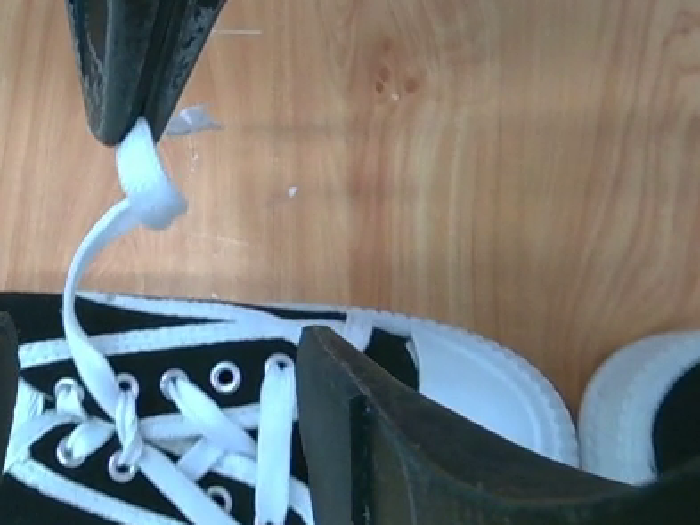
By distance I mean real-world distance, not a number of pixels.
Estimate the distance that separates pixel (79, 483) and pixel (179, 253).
~4.0 inches

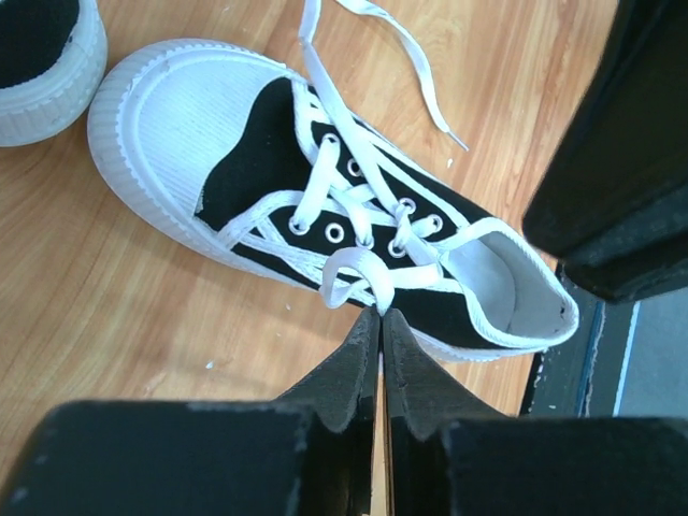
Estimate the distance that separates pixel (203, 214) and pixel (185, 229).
~0.4 inches

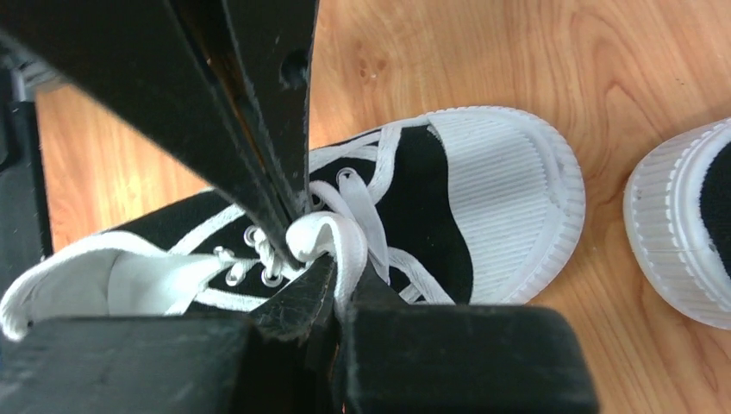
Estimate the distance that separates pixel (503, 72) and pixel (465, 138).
~2.4 inches

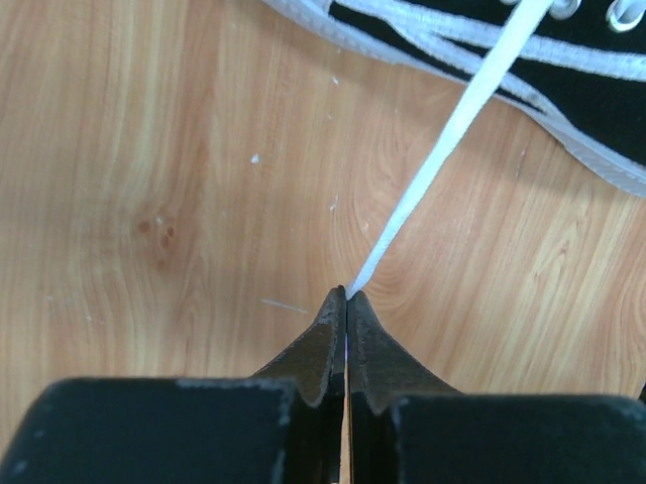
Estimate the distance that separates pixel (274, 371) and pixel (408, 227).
~5.3 inches

